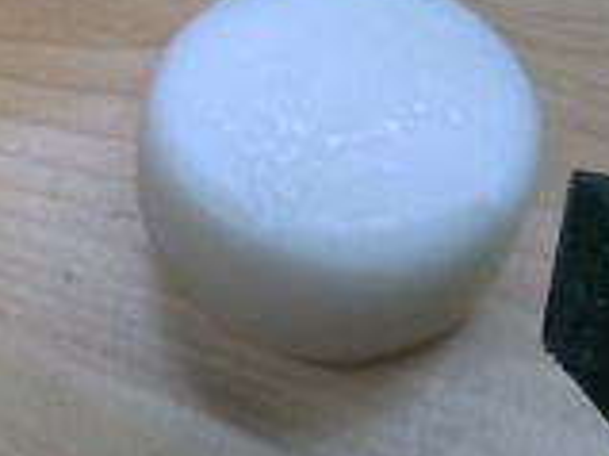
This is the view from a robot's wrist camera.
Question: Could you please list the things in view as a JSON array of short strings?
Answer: ["white round object", "dark angular object at the right edge", "light wooden surface"]

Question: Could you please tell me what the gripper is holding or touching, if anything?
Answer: Nothing that can be seen

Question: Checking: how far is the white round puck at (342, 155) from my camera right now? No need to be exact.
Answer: Approx. 127 millimetres

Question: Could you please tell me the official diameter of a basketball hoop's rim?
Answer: 18 inches (about 46 cm)

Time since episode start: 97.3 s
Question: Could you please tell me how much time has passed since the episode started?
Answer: 97.3 seconds have passed since the episode started.

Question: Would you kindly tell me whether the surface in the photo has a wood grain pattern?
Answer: Yes, it does

